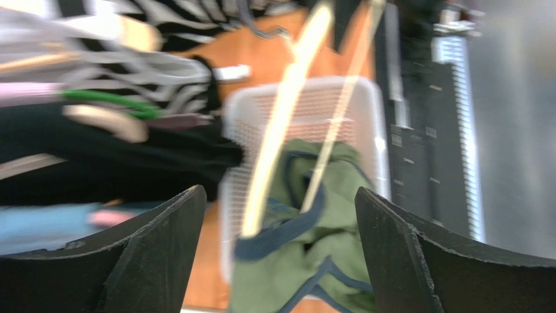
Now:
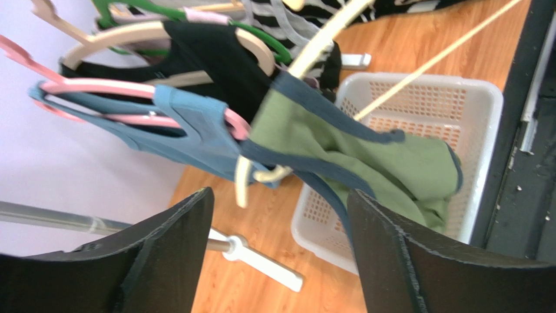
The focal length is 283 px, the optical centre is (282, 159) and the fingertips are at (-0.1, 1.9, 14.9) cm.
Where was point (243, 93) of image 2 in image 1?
[114, 164]
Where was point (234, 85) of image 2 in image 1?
[99, 160]
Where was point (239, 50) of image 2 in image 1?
[81, 129]
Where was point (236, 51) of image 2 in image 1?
[77, 131]
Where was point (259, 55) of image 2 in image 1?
[115, 127]
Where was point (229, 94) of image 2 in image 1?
[94, 165]
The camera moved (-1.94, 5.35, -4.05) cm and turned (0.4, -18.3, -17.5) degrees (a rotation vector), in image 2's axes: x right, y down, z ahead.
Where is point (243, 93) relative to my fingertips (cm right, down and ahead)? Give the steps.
Match in image 1: (114, 164)
Lens distortion: small
Corrected for the turn = (114, 164) rotated by (-0.4, 18.3, 17.5) degrees = (224, 133)
Disparity in y = 133 − 93 = 40 px
Pixels from centre = 133 − 159 = -26 px
Depth = (focal length × move down − pixels from centre × move ahead) / disparity = (283 × 5.35 − (-26) × (-4.05)) / 40 = (1514.05 − 105.3) / 40 = 1408.75 / 40 = 35.2 cm
Right of the camera = (x − centre x) × depth / focal length = (243 − 282) × 35.2 / 283 = -4.9 cm
Down from the camera = (y − centre y) × depth / focal length = (93 − 159) × 35.2 / 283 = -8.2 cm
Offset = (right, down, depth) − fingertips = (-4.9, -8.2, 35.2) − (-0.1, 1.9, 14.9) = (-4.8, -10.1, 20.3) cm
Between the fingers? no
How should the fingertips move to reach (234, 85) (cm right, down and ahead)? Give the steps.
Match in image 1: (99, 160)
Lens distortion: small
Corrected for the turn = (99, 160) rotated by (-0.4, 18.3, 17.5) degrees = (214, 126)
Disparity in y = 126 − 85 = 41 px
Pixels from centre = 126 − 159 = -33 px
Depth = (focal length × move down − pixels from centre × move ahead) / disparity = (283 × 5.35 − (-33) × (-4.05)) / 41 = (1514.05 − 133.65) / 41 = 1380.4 / 41 = 33.7 cm
Right of the camera = (x − centre x) × depth / focal length = (234 − 282) × 33.7 / 283 = -5.7 cm
Down from the camera = (y − centre y) × depth / focal length = (85 − 159) × 33.7 / 283 = -8.8 cm
Offset = (right, down, depth) − fingertips = (-5.7, -8.8, 33.7) − (-0.1, 1.9, 14.9) = (-5.6, -10.7, 18.8) cm
Between the fingers? no
